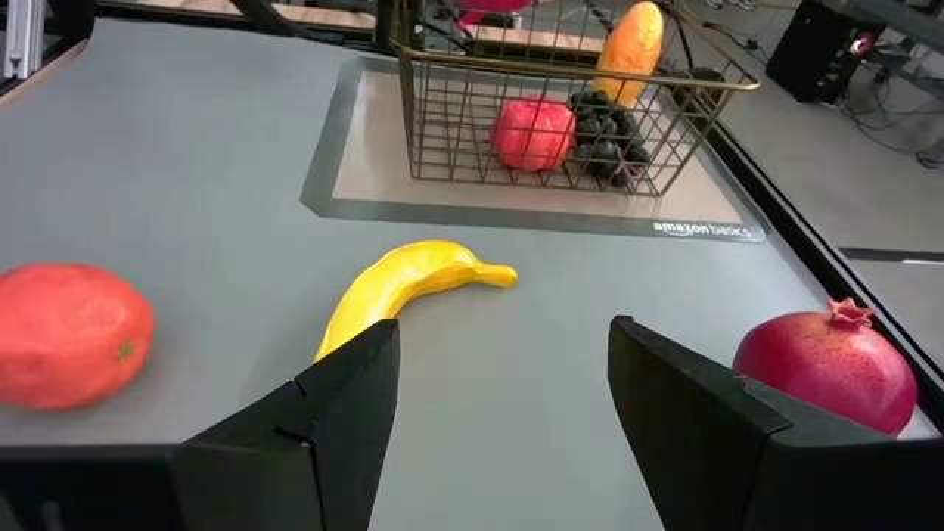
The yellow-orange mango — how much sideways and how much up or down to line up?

146 mm to the right and 91 mm up

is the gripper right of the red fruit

no

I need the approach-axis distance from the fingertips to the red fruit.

approximately 324 mm

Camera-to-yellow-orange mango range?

approximately 460 mm

